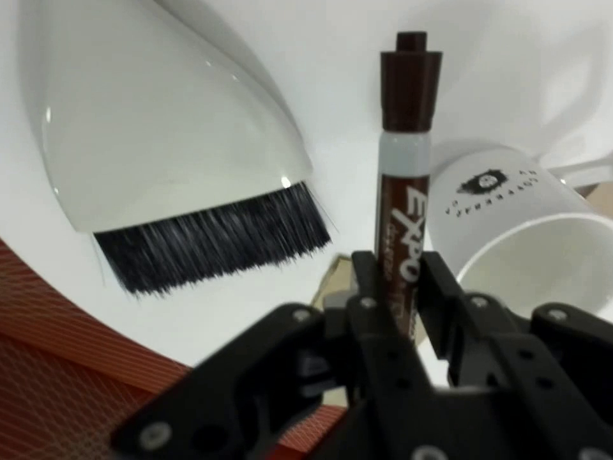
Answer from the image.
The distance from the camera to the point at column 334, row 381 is 0.124 meters.
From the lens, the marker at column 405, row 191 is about 0.152 meters away.
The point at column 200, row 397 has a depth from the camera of 0.091 meters.
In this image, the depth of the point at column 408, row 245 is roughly 0.158 meters.
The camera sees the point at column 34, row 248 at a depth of 0.316 meters.
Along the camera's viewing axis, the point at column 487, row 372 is 0.100 meters out.
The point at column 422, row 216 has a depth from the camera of 0.157 meters.
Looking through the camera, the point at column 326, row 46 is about 0.247 meters away.
